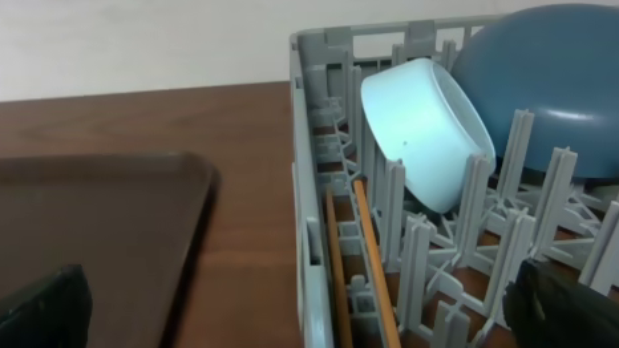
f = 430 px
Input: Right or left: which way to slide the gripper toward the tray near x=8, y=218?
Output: Left.
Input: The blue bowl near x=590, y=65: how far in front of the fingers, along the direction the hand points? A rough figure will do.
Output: About 262 mm along the axis.
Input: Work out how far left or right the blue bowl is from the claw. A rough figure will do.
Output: Looks like 234 mm right.
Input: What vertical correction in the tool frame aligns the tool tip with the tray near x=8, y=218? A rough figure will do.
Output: The gripper should go 157 mm down.
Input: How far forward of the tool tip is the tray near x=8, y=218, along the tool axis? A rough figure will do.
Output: 257 mm forward.
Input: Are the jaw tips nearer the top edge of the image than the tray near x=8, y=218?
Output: No.
